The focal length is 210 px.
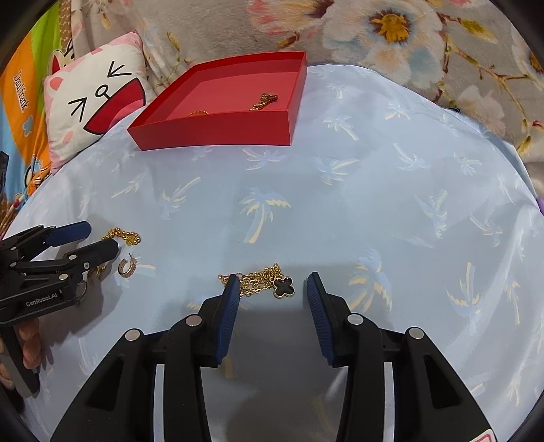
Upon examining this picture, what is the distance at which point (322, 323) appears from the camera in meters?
0.083

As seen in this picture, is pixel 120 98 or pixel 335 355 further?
pixel 120 98

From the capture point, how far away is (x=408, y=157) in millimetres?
194

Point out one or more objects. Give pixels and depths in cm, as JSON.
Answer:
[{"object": "black clover pendant", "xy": [284, 287], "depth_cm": 12.6}]

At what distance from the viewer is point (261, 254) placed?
143mm

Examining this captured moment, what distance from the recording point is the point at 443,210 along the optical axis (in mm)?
148

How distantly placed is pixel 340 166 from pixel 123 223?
0.226m

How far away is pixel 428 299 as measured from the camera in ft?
0.356

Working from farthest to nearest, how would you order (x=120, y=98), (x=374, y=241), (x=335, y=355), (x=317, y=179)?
(x=120, y=98) > (x=317, y=179) > (x=374, y=241) > (x=335, y=355)

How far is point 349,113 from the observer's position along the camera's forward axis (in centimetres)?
24.2

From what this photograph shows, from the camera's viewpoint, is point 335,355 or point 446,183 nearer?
point 335,355

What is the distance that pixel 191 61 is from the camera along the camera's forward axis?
0.367 meters

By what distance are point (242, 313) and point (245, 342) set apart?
0.060ft

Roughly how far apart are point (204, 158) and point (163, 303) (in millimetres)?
169

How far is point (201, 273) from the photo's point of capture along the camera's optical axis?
13.6 centimetres

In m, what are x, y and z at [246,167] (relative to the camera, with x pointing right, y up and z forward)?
(-0.027, 0.063, 0.208)

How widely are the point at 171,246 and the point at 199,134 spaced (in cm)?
15.4

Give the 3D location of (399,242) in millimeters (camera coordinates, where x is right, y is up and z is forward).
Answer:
(95, -10, 138)
